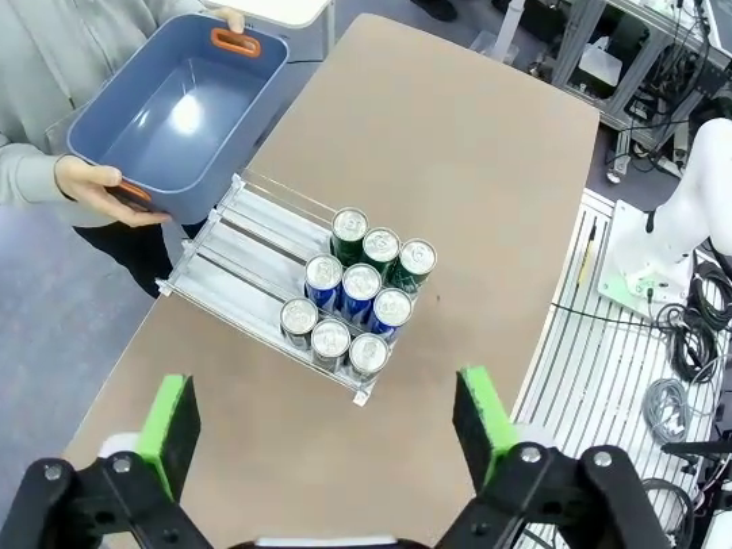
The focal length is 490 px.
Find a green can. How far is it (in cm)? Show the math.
Position in the image: (416, 261)
Edge pixels: (398, 258), (429, 273)
Span in the image = sqrt((429 - 398)**2 + (273 - 258)**2) = 34 px
Physical span ~ 4.6 cm
Depth = focal length * physical span / span in the image = 490 * 4.6 / 34 = 66.3 cm
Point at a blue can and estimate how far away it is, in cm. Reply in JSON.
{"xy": [361, 279], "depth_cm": 64.1}
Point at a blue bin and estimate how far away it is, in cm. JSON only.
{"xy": [181, 115], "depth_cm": 67.9}
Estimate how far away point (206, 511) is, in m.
0.632
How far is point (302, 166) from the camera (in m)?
0.883
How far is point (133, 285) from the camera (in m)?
1.718
